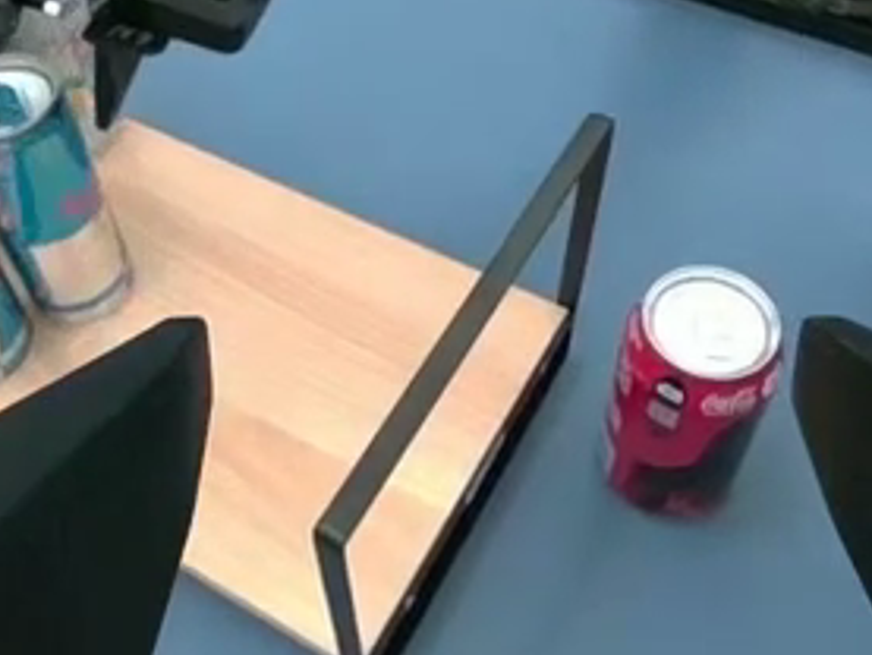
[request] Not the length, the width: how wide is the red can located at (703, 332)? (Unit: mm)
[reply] 60
